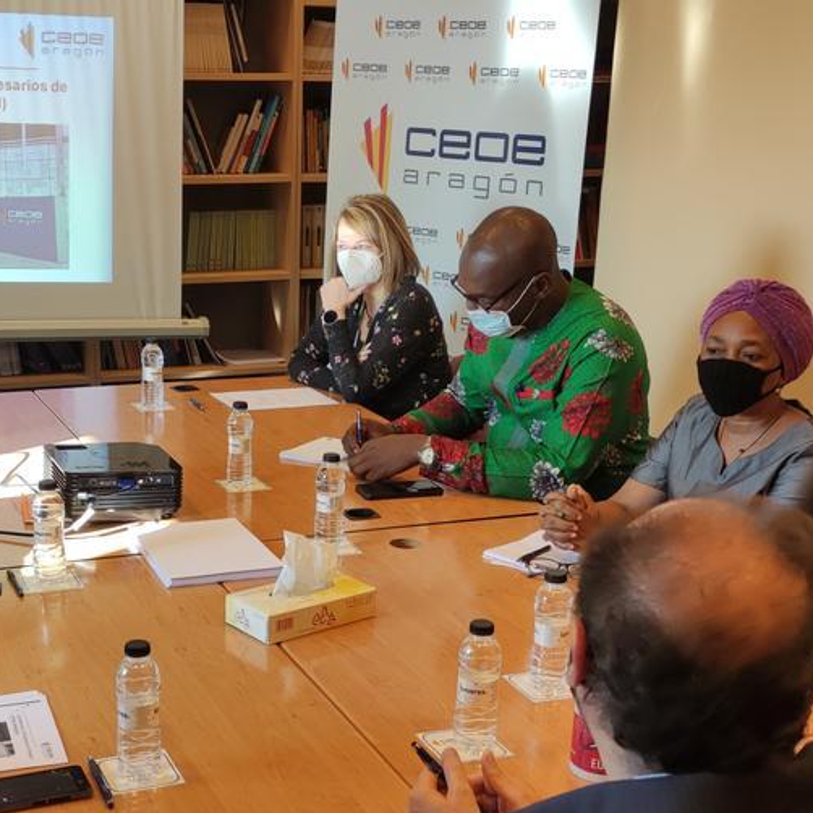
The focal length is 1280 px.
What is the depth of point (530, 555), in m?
2.725
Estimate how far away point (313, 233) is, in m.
5.883
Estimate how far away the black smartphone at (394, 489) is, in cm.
322.3
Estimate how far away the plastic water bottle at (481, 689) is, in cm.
195.0
